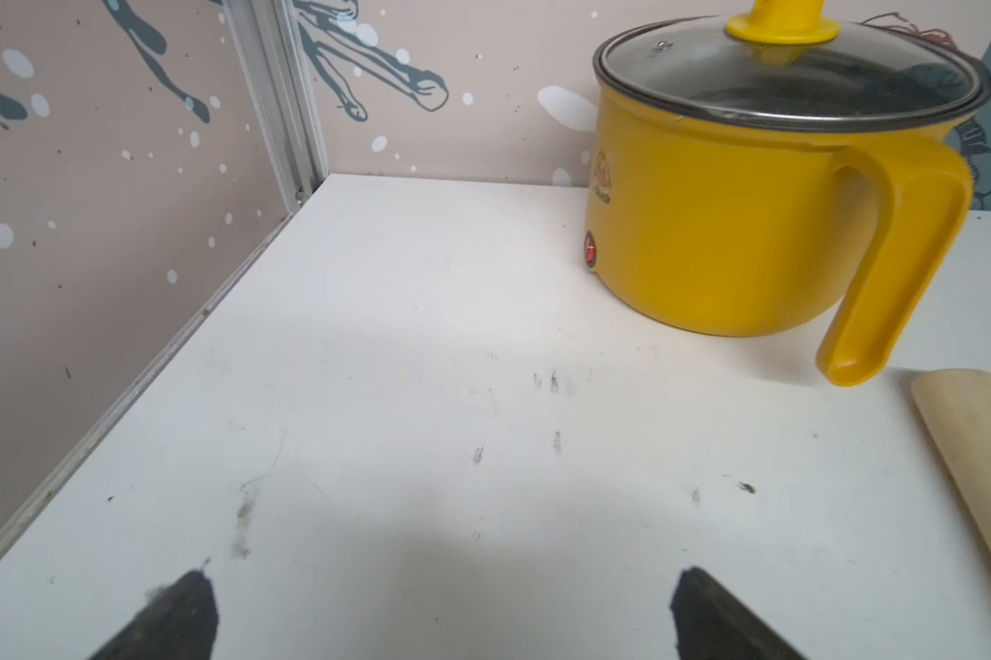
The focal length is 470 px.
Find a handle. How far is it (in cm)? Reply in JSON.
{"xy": [919, 174], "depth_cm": 16.8}
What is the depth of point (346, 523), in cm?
21.2
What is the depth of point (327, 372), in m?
0.278
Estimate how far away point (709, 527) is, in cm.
19.9
